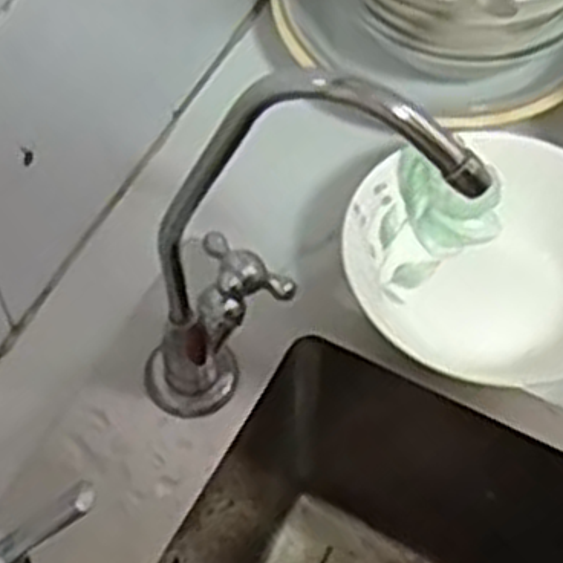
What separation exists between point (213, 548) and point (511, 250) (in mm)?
253

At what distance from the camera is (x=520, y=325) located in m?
0.547

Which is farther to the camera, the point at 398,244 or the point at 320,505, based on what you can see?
the point at 320,505

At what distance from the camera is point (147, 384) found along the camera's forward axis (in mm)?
528

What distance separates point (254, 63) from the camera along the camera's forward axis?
2.130ft

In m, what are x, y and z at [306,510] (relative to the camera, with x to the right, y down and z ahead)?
(0.016, 0.141, 0.695)

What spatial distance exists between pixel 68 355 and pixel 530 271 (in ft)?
0.747

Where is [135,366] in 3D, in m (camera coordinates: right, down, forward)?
(-0.070, 0.040, 0.534)

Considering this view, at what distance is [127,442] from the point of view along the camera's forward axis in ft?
1.673

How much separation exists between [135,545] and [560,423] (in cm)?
20.1

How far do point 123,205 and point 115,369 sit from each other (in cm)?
10.0

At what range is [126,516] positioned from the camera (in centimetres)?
49.2

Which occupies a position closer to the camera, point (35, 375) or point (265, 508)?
point (35, 375)

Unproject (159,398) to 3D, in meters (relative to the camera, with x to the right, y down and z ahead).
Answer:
(-0.057, 0.055, 0.527)

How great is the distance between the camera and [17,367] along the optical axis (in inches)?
20.78

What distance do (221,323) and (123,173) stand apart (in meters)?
0.126

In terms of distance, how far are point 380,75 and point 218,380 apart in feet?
0.655

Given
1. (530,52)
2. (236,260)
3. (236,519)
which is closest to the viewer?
(236,260)

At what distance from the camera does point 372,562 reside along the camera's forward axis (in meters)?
0.683

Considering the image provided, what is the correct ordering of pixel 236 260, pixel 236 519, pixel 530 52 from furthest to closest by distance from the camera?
pixel 236 519, pixel 530 52, pixel 236 260

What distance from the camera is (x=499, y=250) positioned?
1.863 ft

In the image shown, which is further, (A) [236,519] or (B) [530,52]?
(A) [236,519]

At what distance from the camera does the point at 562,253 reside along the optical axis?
552 mm
